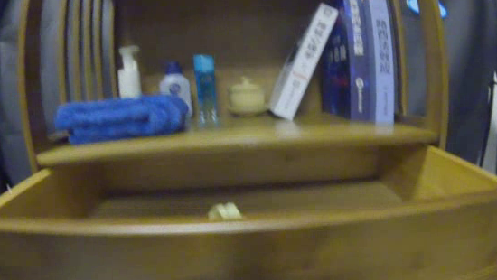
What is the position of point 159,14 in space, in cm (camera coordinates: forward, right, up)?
(62.1, -20.6, 34.7)

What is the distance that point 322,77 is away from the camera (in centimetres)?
62.3

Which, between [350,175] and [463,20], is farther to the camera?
[463,20]

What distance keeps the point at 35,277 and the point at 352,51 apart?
524 millimetres

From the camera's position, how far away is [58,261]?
0.431 feet

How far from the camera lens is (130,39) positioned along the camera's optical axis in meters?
0.626

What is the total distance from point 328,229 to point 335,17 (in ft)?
1.569

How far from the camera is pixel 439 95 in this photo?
1.096 ft

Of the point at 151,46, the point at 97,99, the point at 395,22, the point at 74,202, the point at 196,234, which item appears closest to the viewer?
the point at 196,234

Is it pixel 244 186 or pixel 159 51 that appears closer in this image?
pixel 244 186

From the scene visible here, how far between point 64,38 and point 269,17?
1.474 feet

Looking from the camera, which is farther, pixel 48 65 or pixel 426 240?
pixel 48 65

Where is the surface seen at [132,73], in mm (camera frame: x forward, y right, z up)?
(565, -236, 164)

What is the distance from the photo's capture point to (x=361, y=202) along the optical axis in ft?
1.274

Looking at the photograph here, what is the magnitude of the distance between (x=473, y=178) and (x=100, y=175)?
52.3 centimetres

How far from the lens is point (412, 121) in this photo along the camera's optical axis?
403 millimetres

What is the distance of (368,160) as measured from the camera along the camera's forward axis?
1.540 ft

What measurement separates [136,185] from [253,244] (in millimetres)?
378

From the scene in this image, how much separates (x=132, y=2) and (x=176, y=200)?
55.6cm

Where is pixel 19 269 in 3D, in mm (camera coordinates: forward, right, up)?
(133, -153, -89)

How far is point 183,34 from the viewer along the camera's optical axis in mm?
637

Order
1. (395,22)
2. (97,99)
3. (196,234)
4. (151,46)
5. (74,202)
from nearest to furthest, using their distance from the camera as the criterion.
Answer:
(196,234)
(74,202)
(395,22)
(97,99)
(151,46)

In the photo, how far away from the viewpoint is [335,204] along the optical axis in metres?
0.389
